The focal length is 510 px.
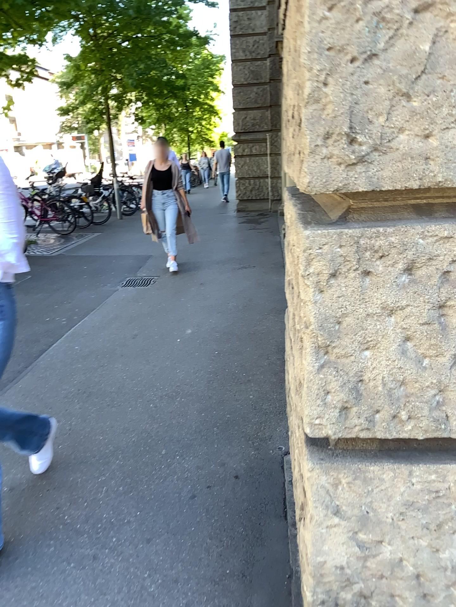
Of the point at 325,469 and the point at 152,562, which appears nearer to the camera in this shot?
the point at 325,469

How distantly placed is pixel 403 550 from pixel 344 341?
0.52 metres

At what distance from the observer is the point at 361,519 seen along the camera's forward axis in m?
1.12

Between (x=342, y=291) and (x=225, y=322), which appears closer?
(x=342, y=291)

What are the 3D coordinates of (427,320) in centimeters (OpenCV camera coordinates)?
(38, 4, 98)

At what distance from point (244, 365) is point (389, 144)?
2665 millimetres

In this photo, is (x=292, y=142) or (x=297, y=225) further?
(x=292, y=142)

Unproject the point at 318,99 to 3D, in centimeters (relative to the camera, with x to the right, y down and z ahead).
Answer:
(15, -35, 88)

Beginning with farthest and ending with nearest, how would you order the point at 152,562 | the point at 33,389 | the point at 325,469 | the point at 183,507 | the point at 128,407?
the point at 33,389 → the point at 128,407 → the point at 183,507 → the point at 152,562 → the point at 325,469

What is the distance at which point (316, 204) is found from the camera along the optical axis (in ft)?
3.68

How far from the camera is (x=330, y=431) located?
106cm

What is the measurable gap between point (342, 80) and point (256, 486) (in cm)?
179

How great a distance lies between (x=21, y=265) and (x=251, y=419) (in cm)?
154

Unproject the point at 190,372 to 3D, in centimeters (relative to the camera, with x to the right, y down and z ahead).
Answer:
(-26, 47, 340)

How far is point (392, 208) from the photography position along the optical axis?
39.7 inches

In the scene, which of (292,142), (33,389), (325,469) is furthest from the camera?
(33,389)

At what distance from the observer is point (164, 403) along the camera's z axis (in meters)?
2.98

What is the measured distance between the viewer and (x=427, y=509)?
1104 millimetres

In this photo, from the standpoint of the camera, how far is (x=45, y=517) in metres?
2.06

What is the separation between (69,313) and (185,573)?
350 centimetres

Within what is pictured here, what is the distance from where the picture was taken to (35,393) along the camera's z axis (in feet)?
10.4

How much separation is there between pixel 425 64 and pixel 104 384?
283 cm

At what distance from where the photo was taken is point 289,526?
1958mm
